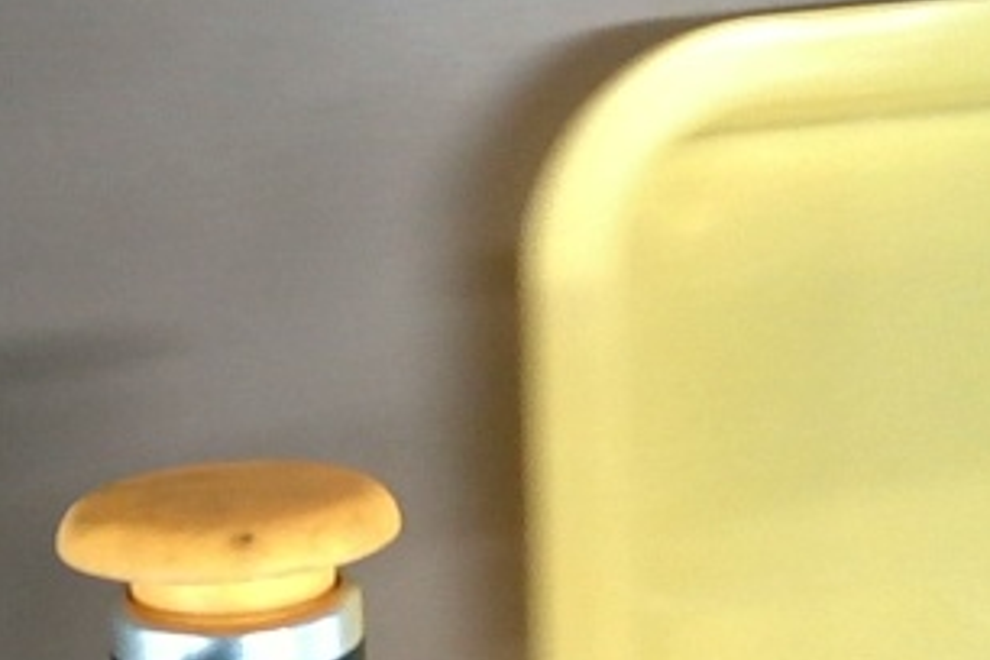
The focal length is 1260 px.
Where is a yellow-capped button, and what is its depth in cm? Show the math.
Location: (237, 538)
Edges: (56, 540), (389, 540)
Apparent span = 389 - 56 = 333 px
Actual span ≈ 3.6 cm
Distance = focal length · actual span / apparent span = 1260 · 3.6 / 333 = 13.6 cm
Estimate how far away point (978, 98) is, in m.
0.229
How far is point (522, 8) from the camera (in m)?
0.217
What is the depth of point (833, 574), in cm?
26.4
